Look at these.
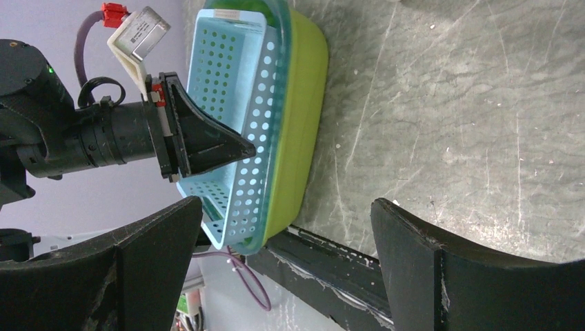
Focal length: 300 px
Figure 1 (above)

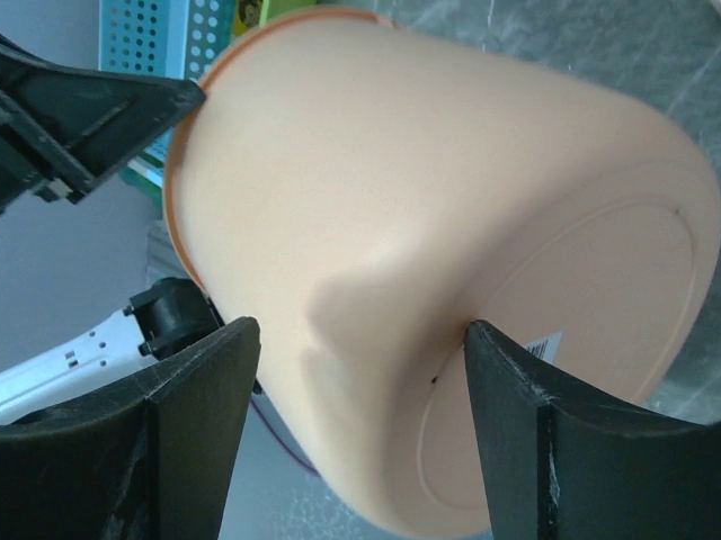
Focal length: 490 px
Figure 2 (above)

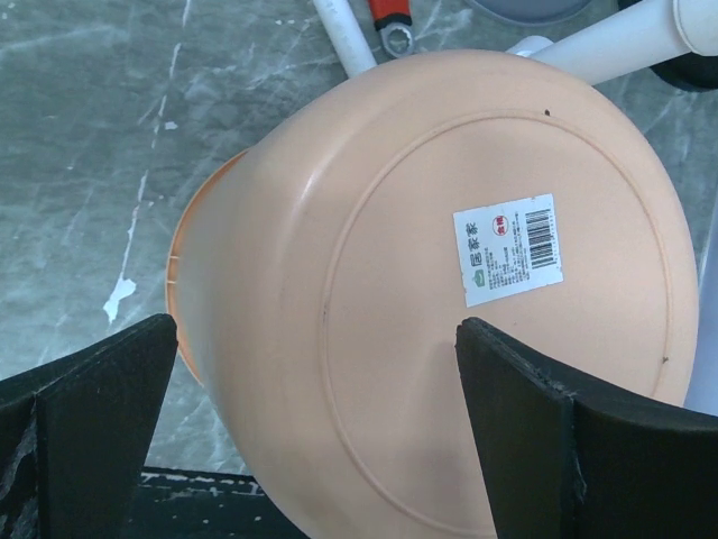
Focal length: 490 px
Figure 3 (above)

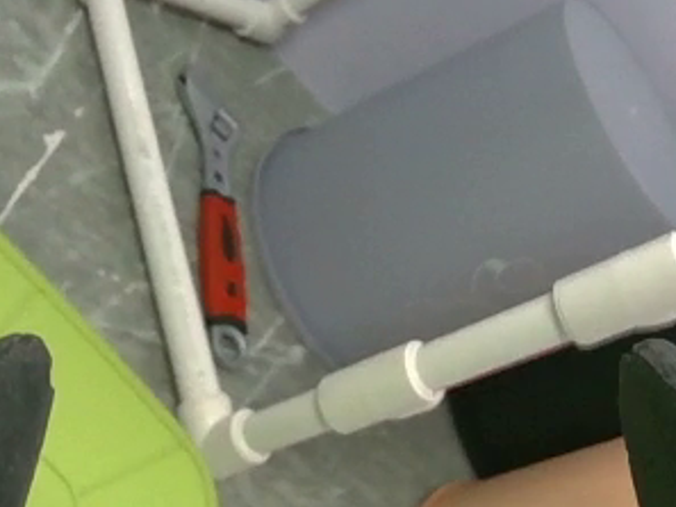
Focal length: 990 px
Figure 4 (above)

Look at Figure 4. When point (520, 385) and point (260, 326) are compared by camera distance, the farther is point (520, 385).
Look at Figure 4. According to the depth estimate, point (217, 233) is 70.0 cm from the camera.
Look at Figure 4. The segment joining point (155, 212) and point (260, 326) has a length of 12.4 cm.
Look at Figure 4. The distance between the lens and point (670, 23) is 80.9 cm.
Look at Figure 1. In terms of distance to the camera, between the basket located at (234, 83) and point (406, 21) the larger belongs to the basket located at (234, 83).
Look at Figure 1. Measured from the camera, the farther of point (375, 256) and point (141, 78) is point (375, 256).
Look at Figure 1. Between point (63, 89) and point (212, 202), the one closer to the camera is point (63, 89).
